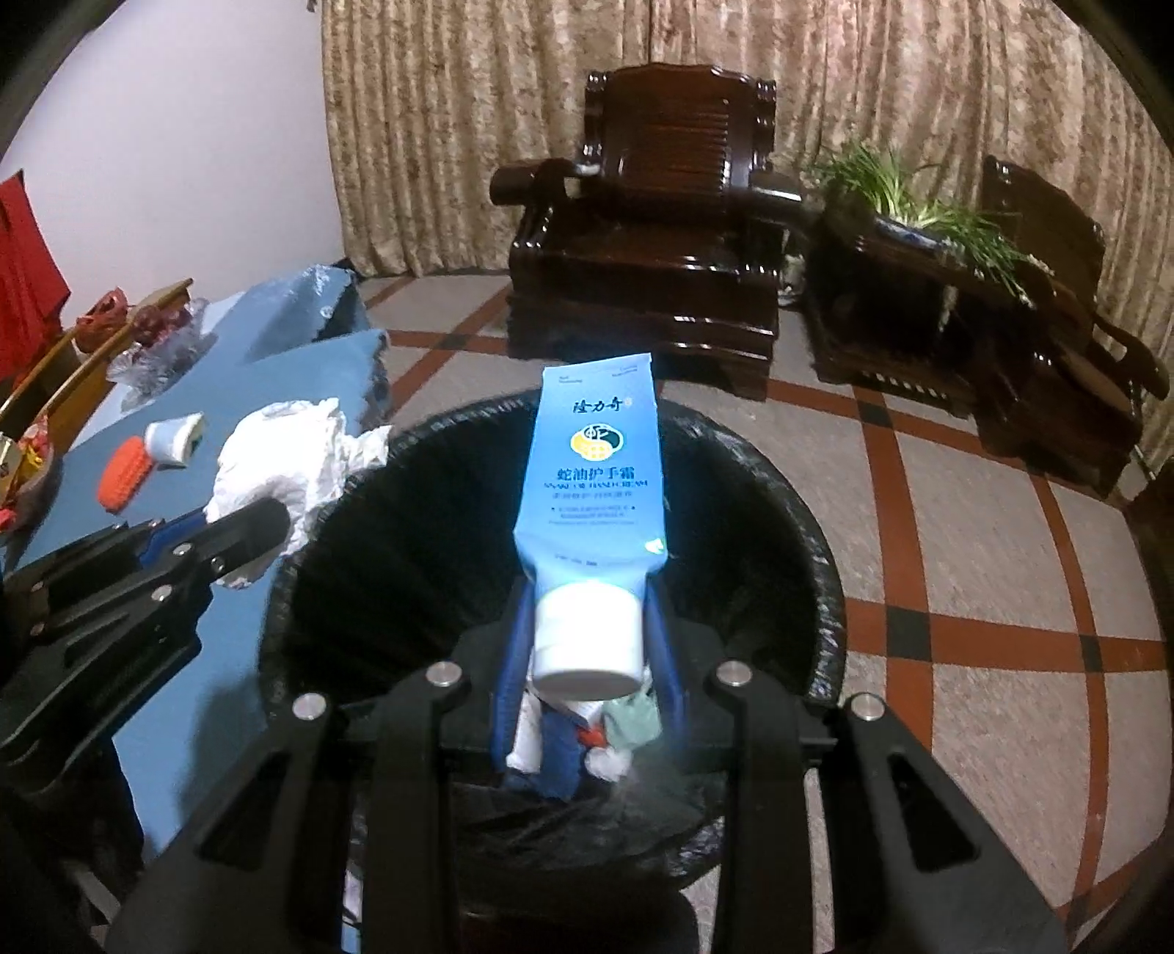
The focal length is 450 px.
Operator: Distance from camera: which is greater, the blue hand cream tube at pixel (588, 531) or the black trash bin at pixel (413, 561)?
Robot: black trash bin
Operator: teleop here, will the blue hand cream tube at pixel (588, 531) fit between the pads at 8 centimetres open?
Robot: Yes
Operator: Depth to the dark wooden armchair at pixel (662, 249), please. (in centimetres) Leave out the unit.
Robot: 113.8
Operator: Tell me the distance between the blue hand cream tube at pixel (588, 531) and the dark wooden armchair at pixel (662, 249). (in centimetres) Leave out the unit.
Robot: 122.3
